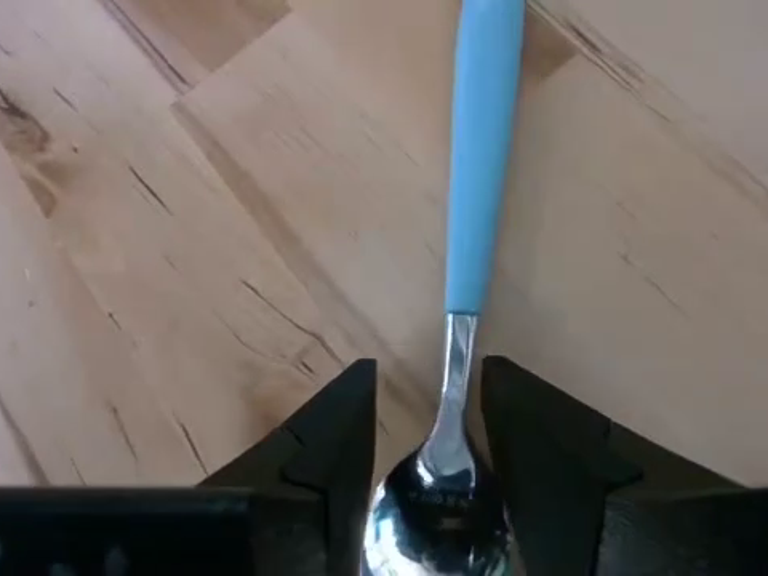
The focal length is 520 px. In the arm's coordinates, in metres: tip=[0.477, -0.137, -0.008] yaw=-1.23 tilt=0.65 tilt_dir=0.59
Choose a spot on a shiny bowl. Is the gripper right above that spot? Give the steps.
Shiny bowl: at (432, 511)
Going straight down, the gripper lands at: (437, 383)
Error right in the image ≈ -0.001 m
Error up in the image ≈ -0.024 m
Image right, in the arm's axes = (cos(yaw), sin(yaw)) = (cos(-1.23), sin(-1.23)) = (0.334, -0.942)
Image up, in the arm's axes = (-sin(yaw), cos(yaw)) = (0.942, 0.334)
Move = error right * image right + error up * image up = -0.001 * (0.334, -0.942) + (-0.024) * (0.942, 0.334) = (-0.023, -0.007) m
Target = tip + move = (0.477, -0.137) + (-0.023, -0.007) = (0.454, -0.144) m
Distance to move = sqrt((-0.023)^2 + (-0.007)^2) = 0.024 m
Lined up (within 0.02 m)? 0.024 >= 0.02, so no
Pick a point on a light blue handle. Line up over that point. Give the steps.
Light blue handle: at (484, 144)
Going straight down, the gripper lands at: (437, 383)
Error right in the image ≈ 0.013 m
Error up in the image ≈ 0.044 m
Image right, in the arm's axes = (cos(yaw), sin(yaw)) = (cos(-1.23), sin(-1.23)) = (0.334, -0.942)
Image up, in the arm's axes = (-sin(yaw), cos(yaw)) = (0.942, 0.334)
Move = error right * image right + error up * image up = 0.013 * (0.334, -0.942) + 0.044 * (0.942, 0.334) = (0.046, 0.002) m
Target = tip + move = (0.477, -0.137) + (0.046, 0.002) = (0.523, -0.135) m
Distance to move = sqrt(0.046^2 + 0.002^2) = 0.046 m
Lined up to begin with (within 0.02 m)? 0.046 >= 0.02, so no
